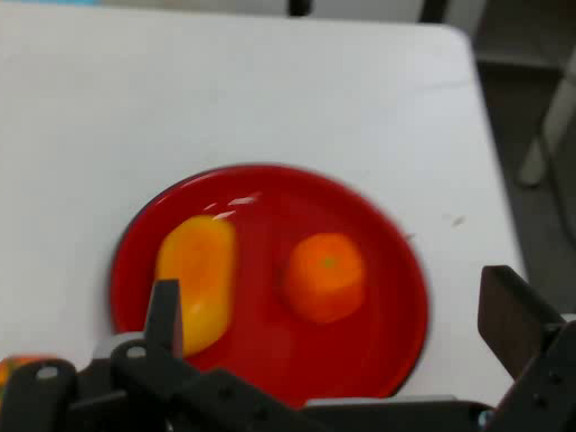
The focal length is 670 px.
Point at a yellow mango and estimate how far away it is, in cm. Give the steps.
Position in the image: (197, 283)
Opposite edges: (195, 216), (195, 353)
Span in the image = 353 - 216 = 137 px
Physical span: about 10.9 cm
Distance = focal length * physical span / span in the image = 670 * 10.9 / 137 = 53.3 cm
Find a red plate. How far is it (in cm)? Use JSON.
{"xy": [386, 338], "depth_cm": 51.8}
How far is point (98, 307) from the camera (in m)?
0.541
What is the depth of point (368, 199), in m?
0.618
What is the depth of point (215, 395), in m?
0.113
